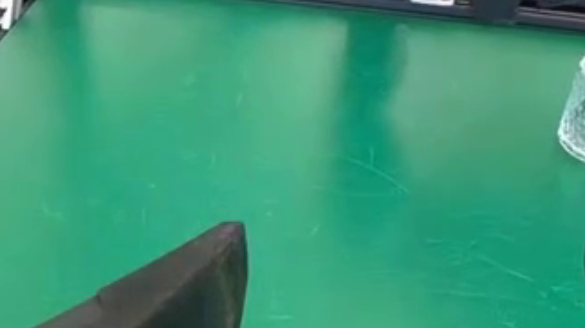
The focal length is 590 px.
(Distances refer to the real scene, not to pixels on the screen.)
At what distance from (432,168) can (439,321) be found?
14.8 centimetres

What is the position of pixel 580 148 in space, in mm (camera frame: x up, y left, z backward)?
(14, -256, -495)

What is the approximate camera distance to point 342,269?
39.5 cm

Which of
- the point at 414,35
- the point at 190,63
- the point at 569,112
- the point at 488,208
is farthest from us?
the point at 414,35

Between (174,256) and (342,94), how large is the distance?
0.468 meters

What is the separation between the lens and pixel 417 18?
668 mm

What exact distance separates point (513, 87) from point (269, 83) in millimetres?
246

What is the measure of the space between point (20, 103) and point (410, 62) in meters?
0.364

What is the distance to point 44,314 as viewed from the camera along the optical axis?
365 millimetres

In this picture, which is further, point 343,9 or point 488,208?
point 343,9

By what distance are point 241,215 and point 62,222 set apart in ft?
0.395

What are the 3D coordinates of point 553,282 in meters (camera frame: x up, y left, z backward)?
(-0.083, -0.183, -0.392)

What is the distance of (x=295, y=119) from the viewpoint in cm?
51.6

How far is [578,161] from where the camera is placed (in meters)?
0.491

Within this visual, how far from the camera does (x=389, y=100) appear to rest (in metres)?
0.544

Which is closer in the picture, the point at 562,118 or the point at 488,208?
the point at 488,208

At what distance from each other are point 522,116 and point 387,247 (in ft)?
0.733

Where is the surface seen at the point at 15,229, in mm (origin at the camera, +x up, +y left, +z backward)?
(-44, 184, -413)

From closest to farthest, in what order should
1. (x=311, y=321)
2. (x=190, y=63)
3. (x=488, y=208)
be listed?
(x=311, y=321)
(x=488, y=208)
(x=190, y=63)

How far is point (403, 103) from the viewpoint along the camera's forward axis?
54.2 cm

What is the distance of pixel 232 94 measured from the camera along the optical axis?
539mm

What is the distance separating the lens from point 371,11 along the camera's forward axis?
0.675 meters

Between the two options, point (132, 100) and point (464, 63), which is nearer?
point (132, 100)
